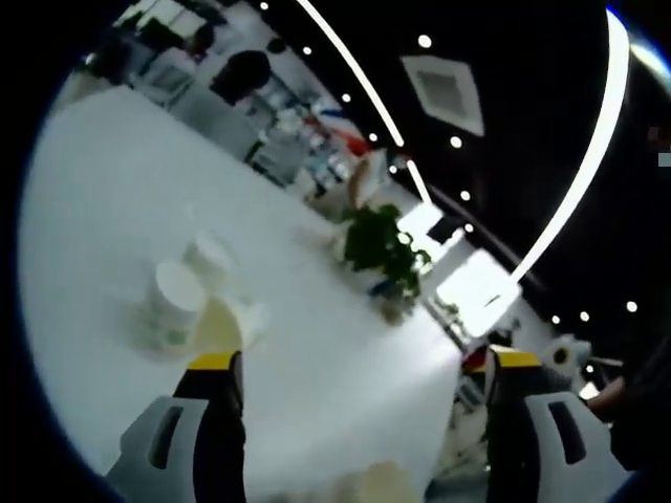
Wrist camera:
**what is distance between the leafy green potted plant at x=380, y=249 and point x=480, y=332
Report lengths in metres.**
The distance separating the leafy green potted plant at x=380, y=249 and point x=480, y=332 is roughly 4.79 m.

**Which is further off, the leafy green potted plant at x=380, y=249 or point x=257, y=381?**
Ranking the leafy green potted plant at x=380, y=249 and point x=257, y=381 by depth, the farther comes out as the leafy green potted plant at x=380, y=249.

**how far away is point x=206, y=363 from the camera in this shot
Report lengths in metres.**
From the lens, point x=206, y=363 is about 0.08 m away.

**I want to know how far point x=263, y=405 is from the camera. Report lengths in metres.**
In camera coordinates, point x=263, y=405 has a depth of 0.19 m.

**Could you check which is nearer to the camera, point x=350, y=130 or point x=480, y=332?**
Looking at point x=350, y=130 and point x=480, y=332, the camera sits closer to point x=480, y=332.

